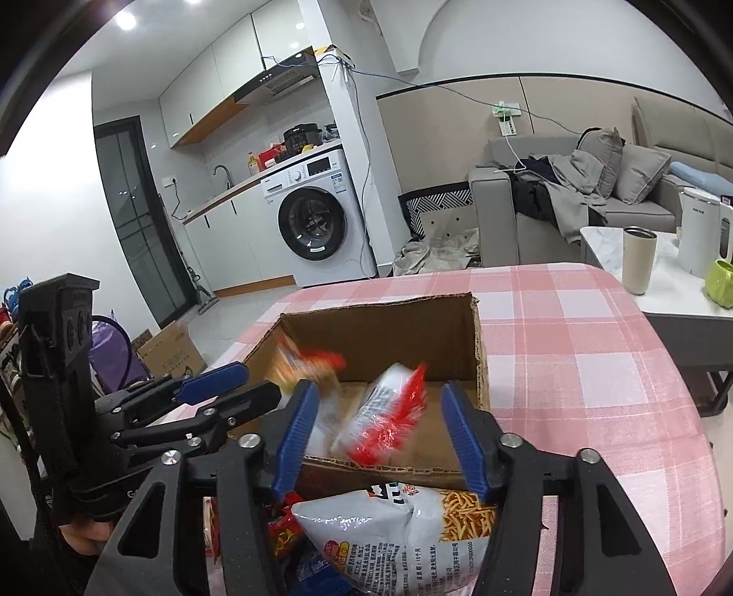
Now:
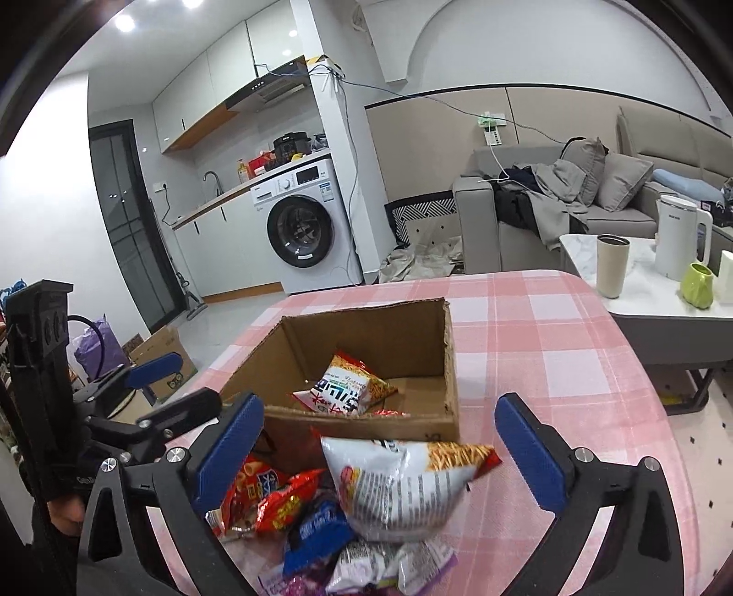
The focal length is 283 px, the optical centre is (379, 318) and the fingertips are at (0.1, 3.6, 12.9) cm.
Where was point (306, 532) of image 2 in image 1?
[303, 574]
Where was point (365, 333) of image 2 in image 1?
[380, 332]
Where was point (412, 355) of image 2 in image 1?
[434, 359]
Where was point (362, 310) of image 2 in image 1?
[373, 306]
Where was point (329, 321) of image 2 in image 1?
[334, 319]
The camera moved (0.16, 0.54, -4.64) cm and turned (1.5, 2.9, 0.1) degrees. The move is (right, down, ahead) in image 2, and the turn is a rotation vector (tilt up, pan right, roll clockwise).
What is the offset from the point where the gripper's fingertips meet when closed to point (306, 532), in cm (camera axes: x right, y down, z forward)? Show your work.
Match in image 1: (303, 574)
Lens distortion: too large to triangulate
Depth by eye: about 15.8 cm
Right of the camera: about -5.3 cm
Down from the camera: about 15.7 cm
From the fingertips = (right, down, depth) - fingertips = (-5.3, 15.7, 15.8) - (0.1, 3.6, 12.9) = (-5.4, 12.1, 2.9) cm
Is that point where the fingertips would close? no
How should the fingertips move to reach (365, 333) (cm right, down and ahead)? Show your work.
Match in image 1: (380, 332)
Lens distortion: small
With the camera's turn undone = (380, 332) rotated by (-1.5, -2.9, -0.1) degrees = (366, 339)
Shift in y = 339 - 333 = 6 px, too small to triangulate
Depth by eye: about 34.5 cm
Right of the camera = (x - centre x) * depth / focal length = (365 - 379) * 34.5 / 283 = -1.7 cm
Down from the camera = (y - centre y) * depth / focal length = (333 - 318) * 34.5 / 283 = 1.8 cm
From the fingertips = (right, down, depth) - fingertips = (-1.7, 1.8, 34.5) - (0.1, 3.6, 12.9) = (-1.8, -1.8, 21.6) cm
Is that point where the fingertips would close? no
